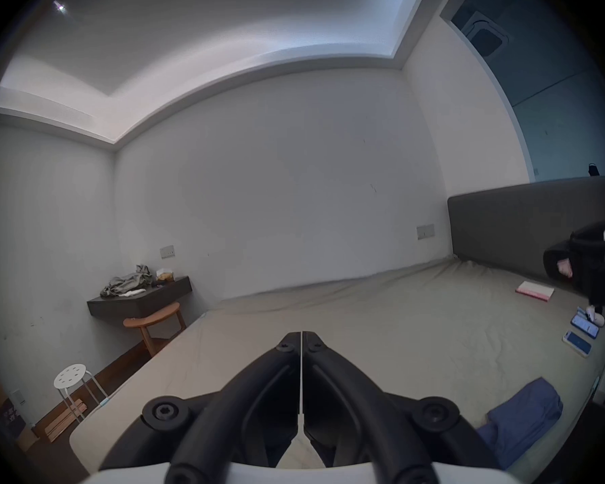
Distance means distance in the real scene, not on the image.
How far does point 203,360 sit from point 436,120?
2224 mm

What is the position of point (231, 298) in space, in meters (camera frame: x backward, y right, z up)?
(-1.448, -0.577, -0.456)

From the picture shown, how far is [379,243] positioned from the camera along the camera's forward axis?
4.541 ft

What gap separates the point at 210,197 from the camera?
4.646ft

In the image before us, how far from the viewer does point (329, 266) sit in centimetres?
141.4

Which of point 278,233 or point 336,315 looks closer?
point 336,315

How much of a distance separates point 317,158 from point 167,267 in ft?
5.25

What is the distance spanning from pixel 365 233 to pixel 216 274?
1.22 metres

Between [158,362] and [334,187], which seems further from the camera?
[334,187]

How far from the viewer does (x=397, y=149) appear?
1.32 meters

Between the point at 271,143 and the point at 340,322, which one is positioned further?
the point at 271,143

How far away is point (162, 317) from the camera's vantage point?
0.91 m

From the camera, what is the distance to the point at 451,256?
1.32 m

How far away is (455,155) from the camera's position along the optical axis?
1083mm

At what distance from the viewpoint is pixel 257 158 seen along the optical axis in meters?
1.38

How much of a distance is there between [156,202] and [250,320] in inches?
55.19

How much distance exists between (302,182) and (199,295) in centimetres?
127.7

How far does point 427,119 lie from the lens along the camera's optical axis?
1261 millimetres

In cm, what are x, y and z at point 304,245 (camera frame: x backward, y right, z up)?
(-141.1, 1.7, -2.2)

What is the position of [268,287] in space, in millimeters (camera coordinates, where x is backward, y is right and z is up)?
(-1448, -263, -348)

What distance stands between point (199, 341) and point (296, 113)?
66.72 inches
